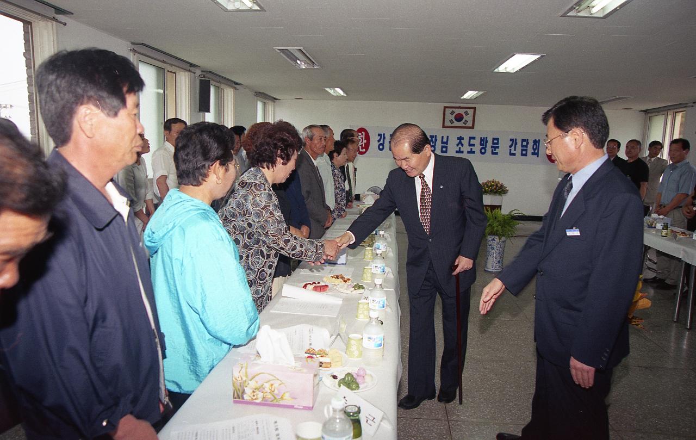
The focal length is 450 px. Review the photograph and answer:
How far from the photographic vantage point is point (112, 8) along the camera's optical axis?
14.2ft

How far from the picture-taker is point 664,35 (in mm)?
4520

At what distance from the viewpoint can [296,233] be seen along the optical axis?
2943 millimetres

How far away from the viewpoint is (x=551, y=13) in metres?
3.95

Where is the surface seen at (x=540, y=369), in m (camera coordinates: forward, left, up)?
(1.93, -0.83, -0.64)

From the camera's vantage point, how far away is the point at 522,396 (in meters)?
2.85

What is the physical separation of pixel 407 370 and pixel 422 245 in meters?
0.94

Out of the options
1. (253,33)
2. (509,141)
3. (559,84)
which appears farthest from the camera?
(509,141)

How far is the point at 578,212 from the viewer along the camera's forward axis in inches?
64.6

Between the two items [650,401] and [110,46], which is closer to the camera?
[650,401]

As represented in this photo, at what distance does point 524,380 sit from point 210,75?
707cm

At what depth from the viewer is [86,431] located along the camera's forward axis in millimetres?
948

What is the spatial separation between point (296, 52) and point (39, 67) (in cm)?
548

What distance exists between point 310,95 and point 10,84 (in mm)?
7393

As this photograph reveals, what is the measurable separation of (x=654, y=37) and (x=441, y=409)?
441 cm

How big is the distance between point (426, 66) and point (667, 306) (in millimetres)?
4334

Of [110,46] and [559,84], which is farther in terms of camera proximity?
[559,84]

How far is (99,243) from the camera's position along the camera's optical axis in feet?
3.28

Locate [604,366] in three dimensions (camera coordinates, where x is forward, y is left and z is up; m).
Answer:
(1.58, -0.90, -0.51)

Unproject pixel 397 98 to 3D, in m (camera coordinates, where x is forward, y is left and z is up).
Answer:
(10.86, -1.20, 2.92)

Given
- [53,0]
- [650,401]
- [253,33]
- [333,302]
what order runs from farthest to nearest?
1. [253,33]
2. [53,0]
3. [650,401]
4. [333,302]

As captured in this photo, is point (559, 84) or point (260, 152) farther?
point (559, 84)

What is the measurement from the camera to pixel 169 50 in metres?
6.27
